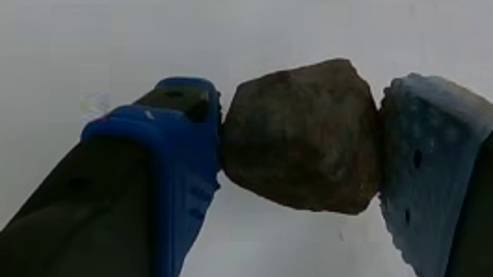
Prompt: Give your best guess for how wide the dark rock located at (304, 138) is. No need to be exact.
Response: Just about 0.03m.

